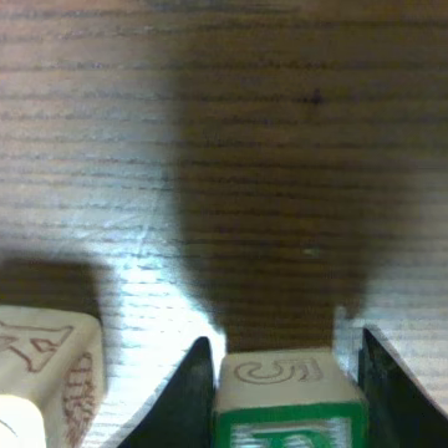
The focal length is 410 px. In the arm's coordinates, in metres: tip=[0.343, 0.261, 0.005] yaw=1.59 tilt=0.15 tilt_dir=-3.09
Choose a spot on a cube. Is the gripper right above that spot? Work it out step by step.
Cube: at (289, 403)
Going straight down, the gripper lands at: (275, 370)
Offset right in the picture: about 0.003 m
Offset up in the picture: about 0.007 m (measured in the arm's xy plane; from this camera angle, the point appears below the landing spot)
Picture right, in the arm's axes = (cos(yaw), sin(yaw)) = (cos(1.59), sin(1.59)) = (-0.019, 1.000)
Picture up, in the arm's axes = (-sin(yaw), cos(yaw)) = (-1.000, -0.019)
Move = offset right * picture right + offset up * picture up = 0.003 * (-0.019, 1.000) + 0.007 * (-1.000, -0.019) = (-0.007, 0.003) m
Target = tip + move = (0.343, 0.261) + (-0.007, 0.003) = (0.336, 0.264) m
Length of the move = sqrt((-0.007)^2 + 0.003^2) = 0.008 m
Lined up (within 0.02 m)? 0.008 < 0.02, so yes
